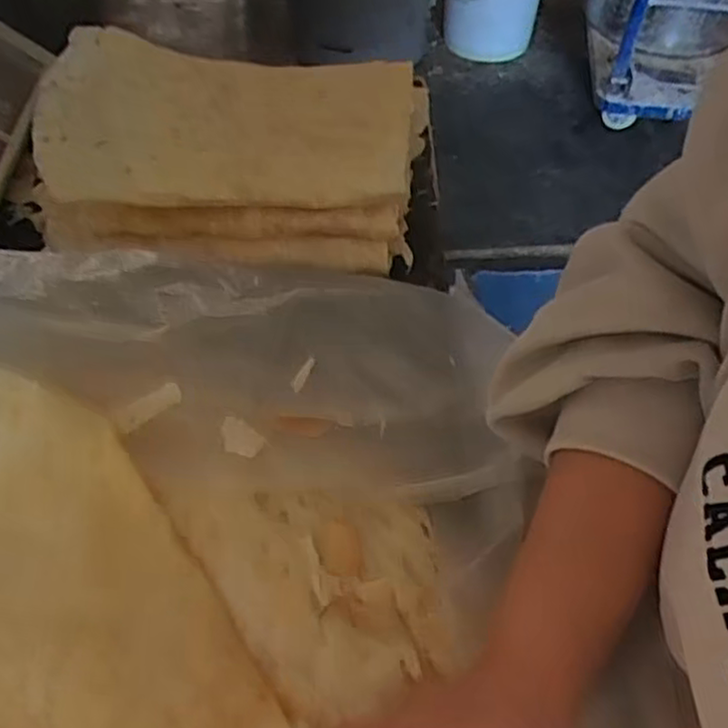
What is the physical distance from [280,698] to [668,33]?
1890mm

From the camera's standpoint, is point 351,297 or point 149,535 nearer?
point 149,535

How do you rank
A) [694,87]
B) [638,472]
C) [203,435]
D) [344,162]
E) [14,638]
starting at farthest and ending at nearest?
1. [694,87]
2. [344,162]
3. [203,435]
4. [14,638]
5. [638,472]

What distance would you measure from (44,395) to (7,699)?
146 millimetres

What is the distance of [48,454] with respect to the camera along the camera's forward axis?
1.239 ft

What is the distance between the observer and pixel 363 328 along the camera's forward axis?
0.45 meters

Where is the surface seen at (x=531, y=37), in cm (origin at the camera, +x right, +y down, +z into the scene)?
(48.0, -93.8, 209.1)

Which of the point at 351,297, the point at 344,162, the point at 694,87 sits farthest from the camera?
the point at 694,87

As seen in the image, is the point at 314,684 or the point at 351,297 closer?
the point at 314,684

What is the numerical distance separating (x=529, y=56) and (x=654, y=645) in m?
2.02

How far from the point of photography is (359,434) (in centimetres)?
42.2

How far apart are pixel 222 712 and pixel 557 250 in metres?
1.55

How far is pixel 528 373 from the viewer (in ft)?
1.13

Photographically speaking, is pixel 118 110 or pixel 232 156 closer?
pixel 232 156

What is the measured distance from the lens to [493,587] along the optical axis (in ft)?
1.11

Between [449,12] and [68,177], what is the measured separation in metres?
1.68

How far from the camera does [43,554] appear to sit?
364mm

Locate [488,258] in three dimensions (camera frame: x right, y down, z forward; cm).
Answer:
(29.1, -24.7, 170.2)

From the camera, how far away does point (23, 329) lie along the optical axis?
1.298ft

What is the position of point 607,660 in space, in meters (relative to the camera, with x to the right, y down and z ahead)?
(0.104, 0.126, 0.310)

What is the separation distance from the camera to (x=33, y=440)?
37.8cm

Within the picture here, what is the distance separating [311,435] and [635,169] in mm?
1701

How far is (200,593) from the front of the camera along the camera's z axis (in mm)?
367
